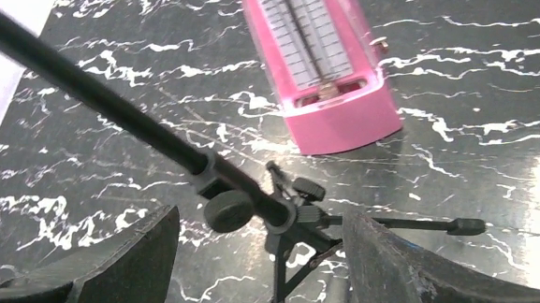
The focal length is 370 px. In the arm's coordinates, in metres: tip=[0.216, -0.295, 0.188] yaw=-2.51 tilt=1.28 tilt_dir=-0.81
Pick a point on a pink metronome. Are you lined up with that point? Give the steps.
Pink metronome: at (310, 30)
Spot straight below the gripper: (325, 254)
Gap right in the picture ≈ 0.013 m, after correcting for the viewing angle (in raw pixels, the point is left of the landing spot)
Gap up in the picture ≈ 0.128 m
Picture right, in the arm's axes = (cos(yaw), sin(yaw)) = (cos(-2.51), sin(-2.51)) = (-0.807, -0.590)
Picture up, in the arm's axes = (-sin(yaw), cos(yaw)) = (0.590, -0.807)
Move = gap right × picture right + gap up × picture up = 0.013 × (-0.807, -0.590) + 0.128 × (0.590, -0.807) = (0.065, -0.111) m
Goal = tip + move = (0.216, -0.295) + (0.065, -0.111) = (0.281, -0.406) m
Distance to move = √(0.065² + (-0.111)²) = 0.129 m
Lined up (within 0.02 m)? 0.129 ≥ 0.02, so no
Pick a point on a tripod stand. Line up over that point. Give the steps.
Tripod stand: at (291, 212)
Spot straight below the gripper: (325, 254)
Gap right in the picture ≈ -0.007 m
Gap up in the picture ≈ 0.016 m
Picture right, in the arm's axes = (cos(yaw), sin(yaw)) = (cos(-2.51), sin(-2.51)) = (-0.807, -0.590)
Picture up, in the arm's axes = (-sin(yaw), cos(yaw)) = (0.590, -0.807)
Move = gap right × picture right + gap up × picture up = -0.007 × (-0.807, -0.590) + 0.016 × (0.590, -0.807) = (0.015, -0.009) m
Goal = tip + move = (0.216, -0.295) + (0.015, -0.009) = (0.231, -0.304) m
Distance to move = √(0.015² + (-0.009)²) = 0.017 m
Lined up before the move (within 0.02 m)? 0.017 < 0.02, so yes
